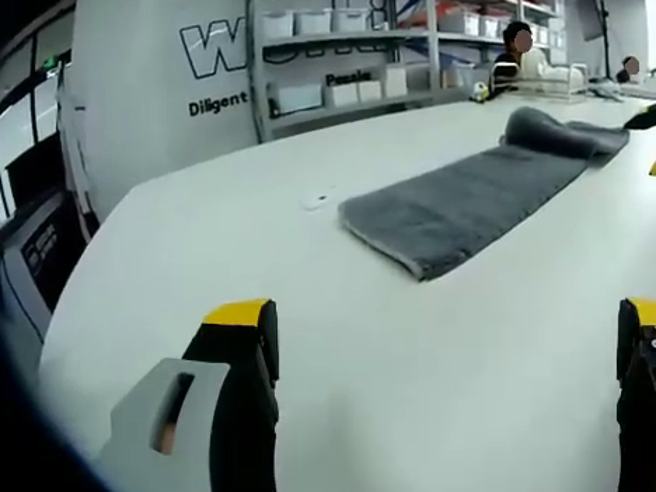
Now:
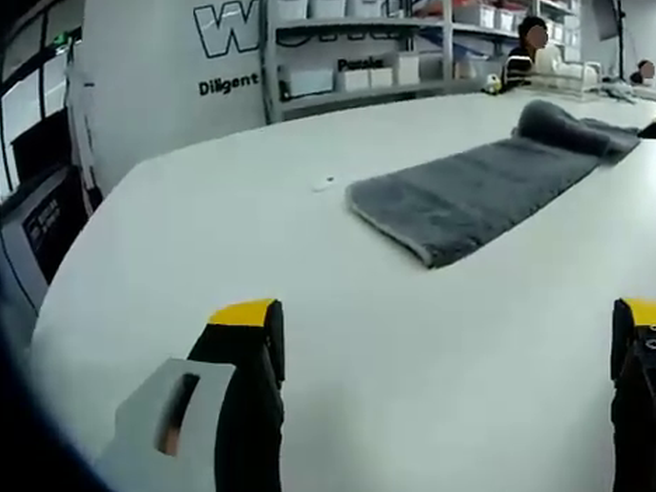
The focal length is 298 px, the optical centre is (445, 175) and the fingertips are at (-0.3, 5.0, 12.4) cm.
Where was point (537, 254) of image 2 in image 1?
[527, 261]
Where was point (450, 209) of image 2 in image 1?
[441, 221]
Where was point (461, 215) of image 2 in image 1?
[452, 226]
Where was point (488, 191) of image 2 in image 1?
[478, 201]
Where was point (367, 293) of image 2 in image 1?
[362, 308]
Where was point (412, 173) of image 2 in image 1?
[403, 186]
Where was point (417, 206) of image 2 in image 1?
[408, 220]
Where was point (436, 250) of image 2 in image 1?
[427, 264]
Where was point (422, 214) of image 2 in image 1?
[414, 227]
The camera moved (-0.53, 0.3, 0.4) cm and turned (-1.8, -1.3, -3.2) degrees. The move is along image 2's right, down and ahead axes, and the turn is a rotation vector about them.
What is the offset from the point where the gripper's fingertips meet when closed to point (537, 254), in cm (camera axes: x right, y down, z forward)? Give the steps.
In image 1: (527, 261)
Lens distortion: small
With the camera's turn undone = (527, 261) rotated by (1.8, 1.3, 3.2) degrees = (529, 256)
Disparity in x = 529 - 537 = -8 px, too small to triangulate
Depth by eye: about 23.2 cm
Right of the camera: about 7.6 cm
Down from the camera: about 6.6 cm
From the fingertips = (right, down, depth) - fingertips = (7.6, 6.6, 23.2) - (-0.3, 5.0, 12.4) = (7.9, 1.6, 10.8) cm
If I closed now, would that point be between the fingertips? no
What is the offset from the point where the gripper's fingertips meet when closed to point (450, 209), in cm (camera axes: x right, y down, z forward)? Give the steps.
In image 1: (441, 221)
Lens distortion: small
With the camera's turn undone = (441, 221) rotated by (1.8, 1.3, 3.2) degrees = (445, 211)
Disparity in x = 445 - 450 = -5 px, too small to triangulate
Depth by eye: about 28.8 cm
Right of the camera = (x - centre x) * depth / focal length = (450 - 445) * 28.8 / 298 = 0.5 cm
Down from the camera = (y - centre y) * depth / focal length = (209 - 175) * 28.8 / 298 = 3.3 cm
From the fingertips = (right, down, depth) - fingertips = (0.5, 3.3, 28.8) - (-0.3, 5.0, 12.4) = (0.8, -1.7, 16.4) cm
If I closed now, would that point be between the fingertips? no
